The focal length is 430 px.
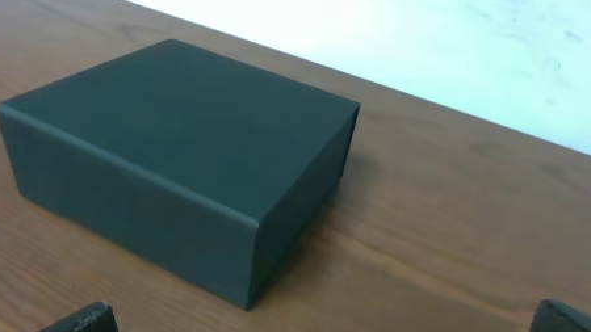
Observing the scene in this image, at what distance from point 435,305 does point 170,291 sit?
190 millimetres

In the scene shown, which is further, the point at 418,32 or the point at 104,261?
the point at 418,32

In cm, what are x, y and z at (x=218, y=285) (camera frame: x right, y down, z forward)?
(-5.0, 7.8, 27.9)

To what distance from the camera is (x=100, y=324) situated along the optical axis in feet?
0.296

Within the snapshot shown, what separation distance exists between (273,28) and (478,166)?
1.250 ft

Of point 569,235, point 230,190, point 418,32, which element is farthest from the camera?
point 418,32

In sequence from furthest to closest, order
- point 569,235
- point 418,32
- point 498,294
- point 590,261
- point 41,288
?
point 418,32
point 569,235
point 590,261
point 498,294
point 41,288

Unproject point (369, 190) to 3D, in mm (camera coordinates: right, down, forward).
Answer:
(73, 24, 411)

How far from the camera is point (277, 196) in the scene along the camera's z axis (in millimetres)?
255

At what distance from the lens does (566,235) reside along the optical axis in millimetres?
398

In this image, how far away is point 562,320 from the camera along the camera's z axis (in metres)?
0.080

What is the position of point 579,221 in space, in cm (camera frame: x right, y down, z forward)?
(29.5, 5.7, 42.1)

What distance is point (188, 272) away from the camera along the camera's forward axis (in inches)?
11.29

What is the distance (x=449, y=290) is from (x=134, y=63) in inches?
12.51

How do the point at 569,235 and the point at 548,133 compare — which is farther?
the point at 548,133

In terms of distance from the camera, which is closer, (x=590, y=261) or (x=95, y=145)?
(x=95, y=145)

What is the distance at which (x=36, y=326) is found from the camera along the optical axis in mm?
255

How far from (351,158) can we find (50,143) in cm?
27.6

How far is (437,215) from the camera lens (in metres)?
0.396

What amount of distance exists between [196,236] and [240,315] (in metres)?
0.063

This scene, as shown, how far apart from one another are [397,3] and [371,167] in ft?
0.896

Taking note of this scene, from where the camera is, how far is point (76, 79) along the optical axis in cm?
33.3

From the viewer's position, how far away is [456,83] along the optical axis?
0.595m
